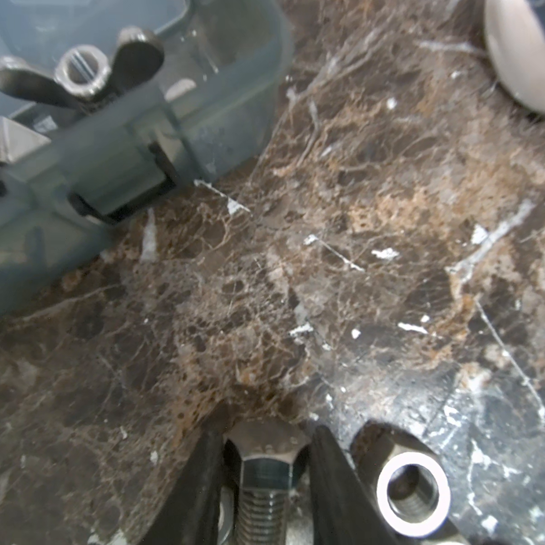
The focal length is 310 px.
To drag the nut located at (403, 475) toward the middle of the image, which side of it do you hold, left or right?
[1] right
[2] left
[2]
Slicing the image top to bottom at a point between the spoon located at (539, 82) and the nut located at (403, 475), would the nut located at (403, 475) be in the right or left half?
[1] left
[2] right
[1]
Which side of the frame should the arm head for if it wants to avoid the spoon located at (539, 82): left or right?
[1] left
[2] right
[1]
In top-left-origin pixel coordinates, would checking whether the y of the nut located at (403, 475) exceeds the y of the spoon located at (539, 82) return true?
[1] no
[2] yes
[2]
